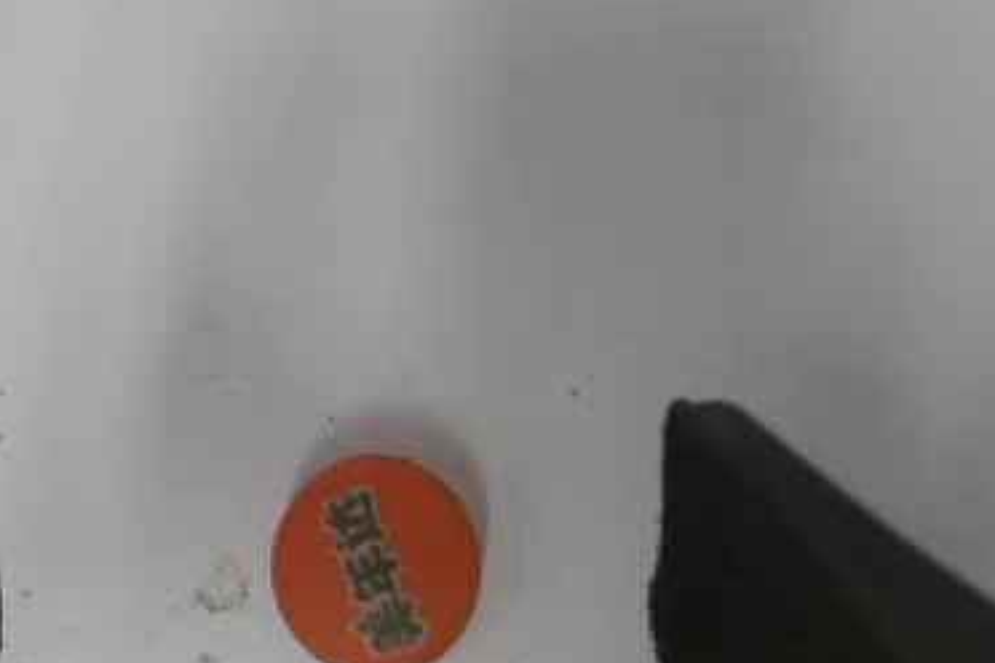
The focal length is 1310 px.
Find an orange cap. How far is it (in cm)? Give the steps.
Pixel: (375, 557)
Edge pixels: (300, 490), (454, 643)
Apparent size = √((454 − 300)² + (643 − 490)²) = 217 px
True size ≈ 2.8 cm
Distance = focal length × true size / apparent size = 1310 × 2.8 / 217 = 16.9 cm
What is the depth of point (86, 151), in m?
0.192
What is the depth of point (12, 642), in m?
0.185
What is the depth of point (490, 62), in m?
0.188
